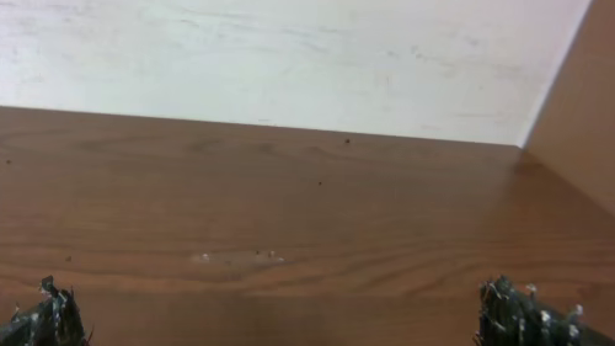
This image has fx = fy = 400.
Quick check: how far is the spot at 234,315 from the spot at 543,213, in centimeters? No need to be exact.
42 cm.

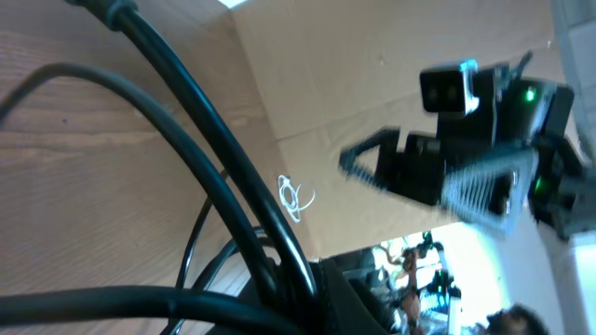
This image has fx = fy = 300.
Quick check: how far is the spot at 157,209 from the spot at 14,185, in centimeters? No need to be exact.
16 cm.

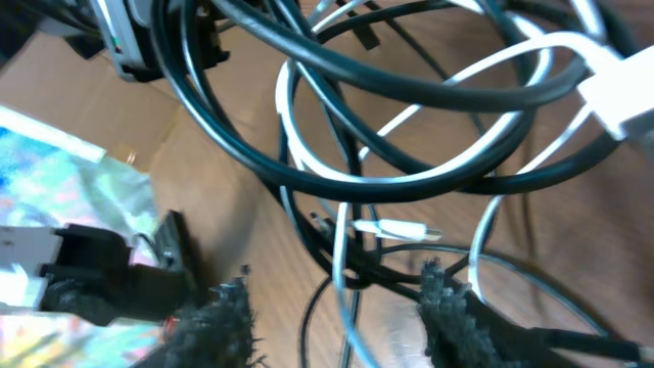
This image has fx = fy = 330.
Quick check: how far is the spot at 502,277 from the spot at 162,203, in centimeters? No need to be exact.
63 cm.

